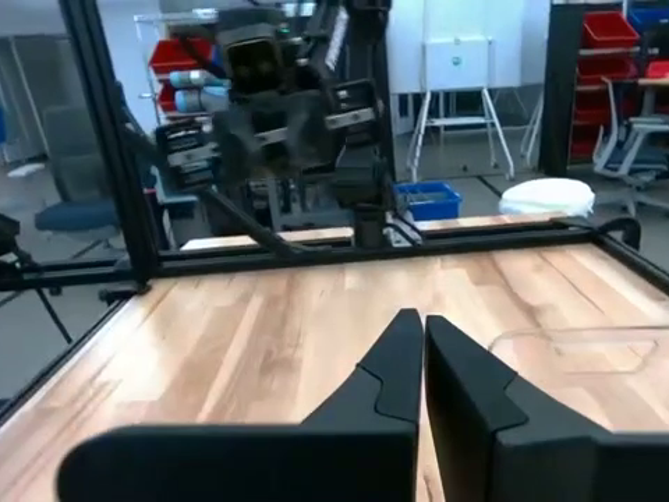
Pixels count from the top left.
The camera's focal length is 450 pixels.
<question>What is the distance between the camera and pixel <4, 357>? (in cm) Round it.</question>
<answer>approximately 219 cm</answer>
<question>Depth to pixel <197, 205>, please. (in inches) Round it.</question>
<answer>approximately 100 in</answer>
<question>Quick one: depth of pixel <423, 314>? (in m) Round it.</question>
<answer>approximately 0.54 m</answer>
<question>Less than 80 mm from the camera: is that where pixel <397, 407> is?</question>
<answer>yes</answer>
